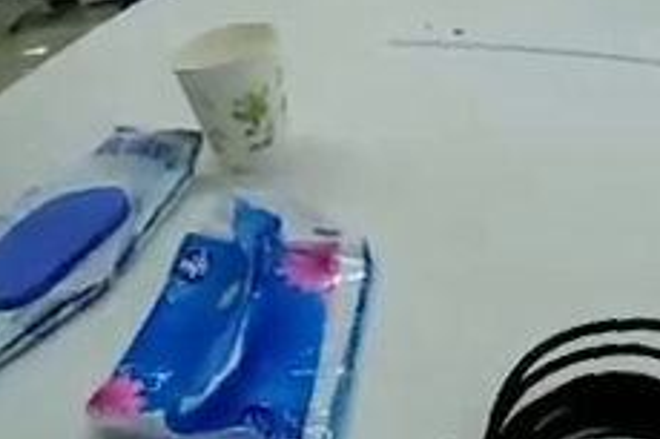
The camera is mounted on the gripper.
In the real world, how wide is the paper cup?

2.3 in

How far is the blue-and-white packet seen at (53, 251) from me, looking through this camera?

13.8 in

